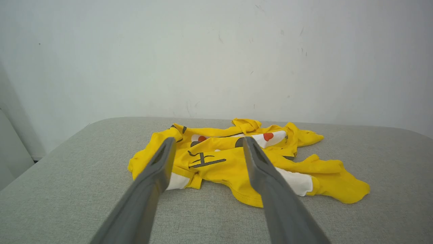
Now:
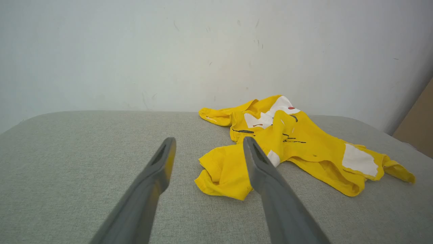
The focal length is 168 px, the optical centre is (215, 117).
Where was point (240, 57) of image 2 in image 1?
[281, 65]
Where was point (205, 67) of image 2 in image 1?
[246, 76]
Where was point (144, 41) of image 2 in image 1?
[191, 54]
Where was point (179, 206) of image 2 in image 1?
[232, 211]
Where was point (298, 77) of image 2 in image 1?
[344, 85]
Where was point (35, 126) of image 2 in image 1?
[101, 128]
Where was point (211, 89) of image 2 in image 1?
[250, 98]
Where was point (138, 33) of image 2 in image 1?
[185, 46]
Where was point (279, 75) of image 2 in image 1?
[323, 83]
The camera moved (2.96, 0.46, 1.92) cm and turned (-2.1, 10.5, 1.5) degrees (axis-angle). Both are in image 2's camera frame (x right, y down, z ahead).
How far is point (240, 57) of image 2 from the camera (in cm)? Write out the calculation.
Same point in image 1: (281, 65)
Lens distortion: small
Without the rotation = (281, 65) rotated by (2.1, -10.5, -1.5) degrees = (247, 60)
Disparity in x = 247 − 240 = 7 px, too small to triangulate
Depth ≈ 58.1 cm
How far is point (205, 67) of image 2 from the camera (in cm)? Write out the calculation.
Same point in image 1: (246, 76)
Lens distortion: small
Without the rotation = (246, 76) rotated by (2.1, -10.5, -1.5) degrees = (214, 70)
Disparity in x = 214 − 205 = 9 px, too small to triangulate
Depth ≈ 57.8 cm
